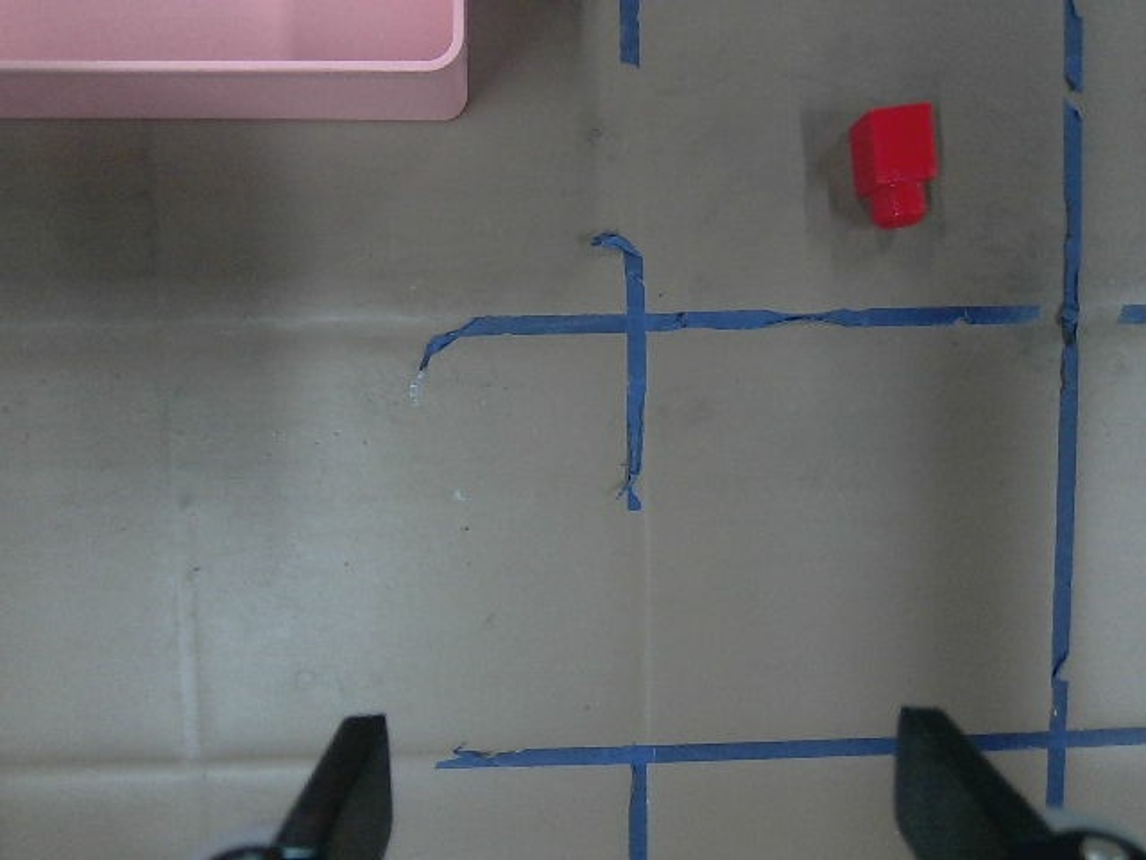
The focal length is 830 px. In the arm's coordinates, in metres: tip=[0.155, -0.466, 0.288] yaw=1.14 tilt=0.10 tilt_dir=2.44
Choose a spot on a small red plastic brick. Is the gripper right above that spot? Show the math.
Small red plastic brick: pixel (892, 158)
Going straight down, the gripper lands at: (586, 529)
Error right in the image ≈ 0.155 m
Error up in the image ≈ 0.187 m
Image right, in the arm's axes = (cos(yaw), sin(yaw)) = (cos(1.14), sin(1.14)) = (0.418, 0.909)
Image up, in the arm's axes = (-sin(yaw), cos(yaw)) = (-0.909, 0.418)
Move = error right · image right + error up · image up = 0.155 · (0.418, 0.909) + 0.187 · (-0.909, 0.418) = (-0.105, 0.219) m
New position = tip + move = (0.155, -0.466) + (-0.105, 0.219) = (0.050, -0.247) m
Distance to move = √((-0.105)² + 0.219²) = 0.243 m
Lined up (within 0.02 m)? 0.243 ≥ 0.02, so no
